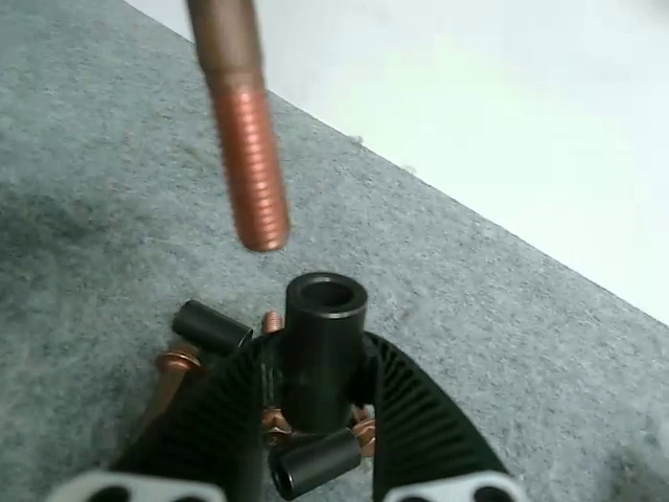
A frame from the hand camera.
distance from camera to the surface at (584,78)?
36.3 cm
Which lies at a shorter distance from the camera: the black sleeve at (322,340) or the surface at (332,187)?
The black sleeve at (322,340)
What's the spatial distance between the surface at (618,27) and the black sleeve at (322,340)?
36.0 cm
Check the photo: how much farther is the surface at (376,267) than the surface at (436,406)?
22.4 cm
Where along the depth axis is the surface at (618,27), counting from the camera?
34.2 cm
The surface at (423,268) — depth?
33.9 cm
